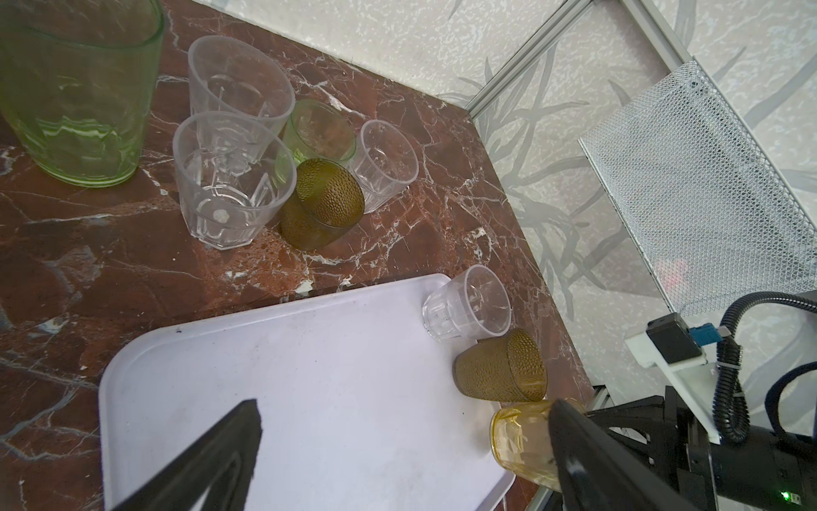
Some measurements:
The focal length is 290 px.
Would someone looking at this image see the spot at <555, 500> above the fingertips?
No.

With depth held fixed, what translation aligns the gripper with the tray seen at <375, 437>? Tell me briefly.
Just 3.0 cm to the left and 20.0 cm down.

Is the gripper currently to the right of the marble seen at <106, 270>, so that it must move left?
Yes.

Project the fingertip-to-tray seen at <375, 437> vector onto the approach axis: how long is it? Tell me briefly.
Looks like 12.2 cm.

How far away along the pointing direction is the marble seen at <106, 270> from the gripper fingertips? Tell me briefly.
13.2 cm more.

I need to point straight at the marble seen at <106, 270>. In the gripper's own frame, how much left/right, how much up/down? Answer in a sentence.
Aligning the claw with the marble seen at <106, 270> in the gripper's frame takes 22.7 cm to the left and 2.0 cm down.

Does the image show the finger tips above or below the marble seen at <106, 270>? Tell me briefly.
In the image, the finger tips are below the marble seen at <106, 270>.

